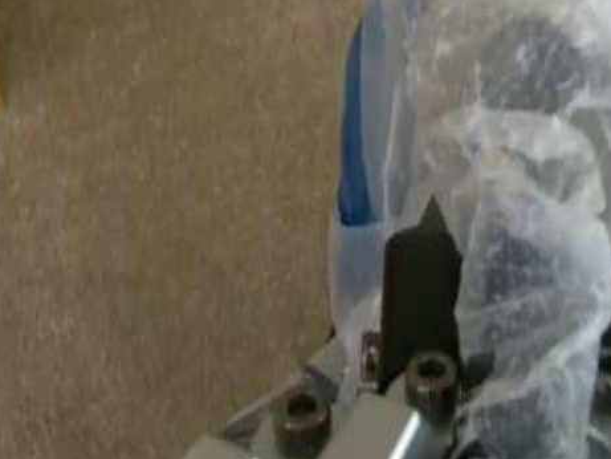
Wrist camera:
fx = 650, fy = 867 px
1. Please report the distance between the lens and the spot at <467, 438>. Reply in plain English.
The spot at <467, 438> sits 3.6 inches from the camera.
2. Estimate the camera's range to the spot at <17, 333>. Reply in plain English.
The range from the camera to the spot at <17, 333> is 16.1 inches.
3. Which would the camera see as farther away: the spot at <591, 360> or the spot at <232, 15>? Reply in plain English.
Between the spot at <591, 360> and the spot at <232, 15>, the more distant from the lens is the spot at <232, 15>.
